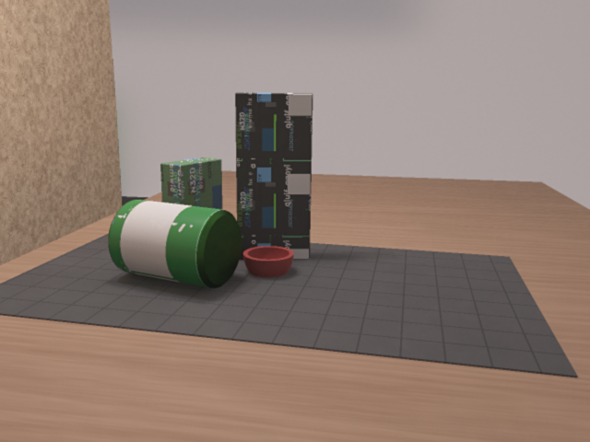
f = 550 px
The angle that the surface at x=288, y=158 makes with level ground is 90 deg.
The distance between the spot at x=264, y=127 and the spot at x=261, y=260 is 14.0 cm.
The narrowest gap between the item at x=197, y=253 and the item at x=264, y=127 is 4.1 cm.
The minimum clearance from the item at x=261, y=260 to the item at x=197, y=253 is 0.8 cm.
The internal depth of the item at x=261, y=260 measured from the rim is 1.8 cm.
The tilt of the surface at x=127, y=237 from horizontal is 74 deg.
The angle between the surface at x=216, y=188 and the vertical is 0 deg.
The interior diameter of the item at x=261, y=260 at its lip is 4.3 cm.
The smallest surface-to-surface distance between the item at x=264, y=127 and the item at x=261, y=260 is 1.3 cm.
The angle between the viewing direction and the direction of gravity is 77 deg.
